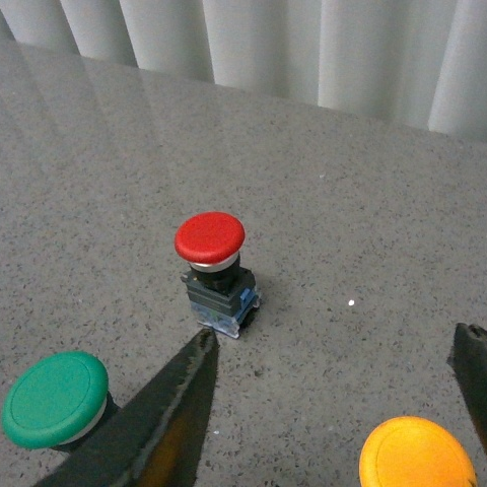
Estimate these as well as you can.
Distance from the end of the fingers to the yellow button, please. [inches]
Roughly 2.9 inches.
